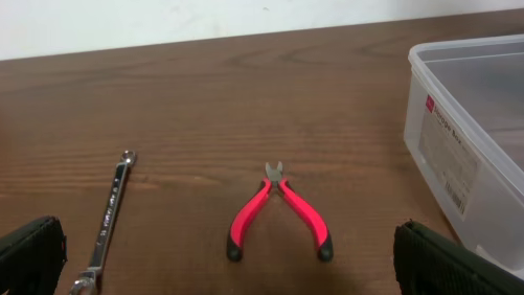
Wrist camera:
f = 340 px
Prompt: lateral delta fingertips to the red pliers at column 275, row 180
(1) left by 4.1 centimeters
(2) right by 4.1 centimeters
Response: 2

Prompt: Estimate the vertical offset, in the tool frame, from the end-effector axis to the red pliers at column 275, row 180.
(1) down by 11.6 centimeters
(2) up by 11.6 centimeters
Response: 1

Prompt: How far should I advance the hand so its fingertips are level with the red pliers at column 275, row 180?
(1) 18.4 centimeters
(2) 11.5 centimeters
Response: 1

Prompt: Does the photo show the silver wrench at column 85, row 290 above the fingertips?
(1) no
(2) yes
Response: 1

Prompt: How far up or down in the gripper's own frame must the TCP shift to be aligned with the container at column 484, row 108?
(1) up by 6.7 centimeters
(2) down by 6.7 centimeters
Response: 2

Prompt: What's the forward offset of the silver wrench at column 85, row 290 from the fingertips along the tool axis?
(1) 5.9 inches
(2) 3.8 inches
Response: 2

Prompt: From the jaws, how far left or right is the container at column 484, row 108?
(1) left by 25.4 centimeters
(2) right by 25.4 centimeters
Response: 2

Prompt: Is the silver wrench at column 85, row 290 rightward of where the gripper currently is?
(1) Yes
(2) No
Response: 2

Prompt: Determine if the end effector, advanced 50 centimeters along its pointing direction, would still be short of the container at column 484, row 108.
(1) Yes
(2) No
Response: 2

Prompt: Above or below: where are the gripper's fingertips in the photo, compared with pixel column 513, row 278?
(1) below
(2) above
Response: 2

